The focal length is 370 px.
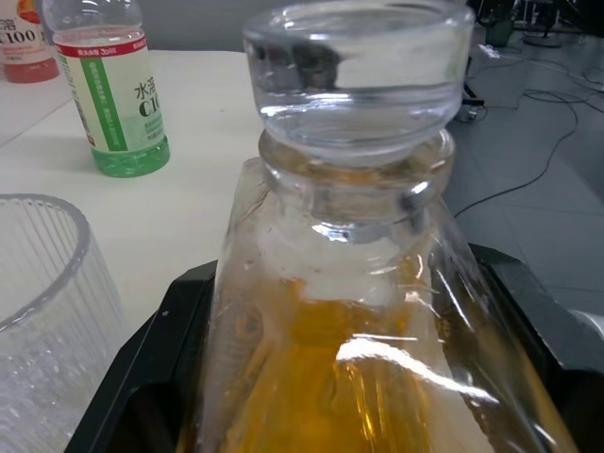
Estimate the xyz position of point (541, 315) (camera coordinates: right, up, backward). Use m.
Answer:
(0.040, -0.015, -0.062)

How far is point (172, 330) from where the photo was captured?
64 mm

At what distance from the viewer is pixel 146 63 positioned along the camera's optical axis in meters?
0.286

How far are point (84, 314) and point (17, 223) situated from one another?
52 mm

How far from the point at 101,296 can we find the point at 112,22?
229mm

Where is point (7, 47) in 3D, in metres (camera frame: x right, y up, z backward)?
(-0.365, 0.221, -0.453)

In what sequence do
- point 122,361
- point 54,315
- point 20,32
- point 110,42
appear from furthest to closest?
point 20,32 > point 110,42 > point 54,315 > point 122,361

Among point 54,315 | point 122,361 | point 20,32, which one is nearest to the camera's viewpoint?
point 122,361

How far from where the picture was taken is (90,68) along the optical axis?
10.30 inches

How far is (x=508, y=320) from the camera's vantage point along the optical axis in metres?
0.065

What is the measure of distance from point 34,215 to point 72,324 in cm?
5.2

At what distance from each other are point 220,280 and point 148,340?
20 millimetres

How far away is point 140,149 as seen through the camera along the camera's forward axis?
0.302m

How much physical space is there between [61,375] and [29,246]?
0.054 meters

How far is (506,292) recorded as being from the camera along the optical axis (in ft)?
0.220

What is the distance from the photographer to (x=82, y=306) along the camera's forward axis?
101 mm

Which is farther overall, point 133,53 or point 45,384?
point 133,53

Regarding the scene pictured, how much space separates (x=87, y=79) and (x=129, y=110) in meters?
0.034

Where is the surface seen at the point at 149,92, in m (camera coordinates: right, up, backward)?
(-0.122, 0.107, -0.293)

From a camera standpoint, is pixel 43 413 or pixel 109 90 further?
pixel 109 90

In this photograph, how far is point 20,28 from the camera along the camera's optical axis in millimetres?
452

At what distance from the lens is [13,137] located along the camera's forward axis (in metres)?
0.360
